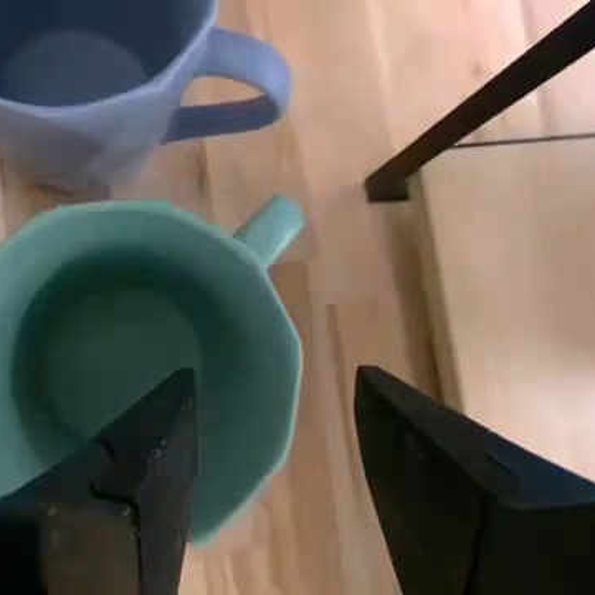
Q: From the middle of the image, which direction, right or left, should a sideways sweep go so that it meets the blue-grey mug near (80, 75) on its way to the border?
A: left
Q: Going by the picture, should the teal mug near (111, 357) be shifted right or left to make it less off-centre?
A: right
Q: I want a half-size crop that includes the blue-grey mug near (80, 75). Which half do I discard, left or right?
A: right
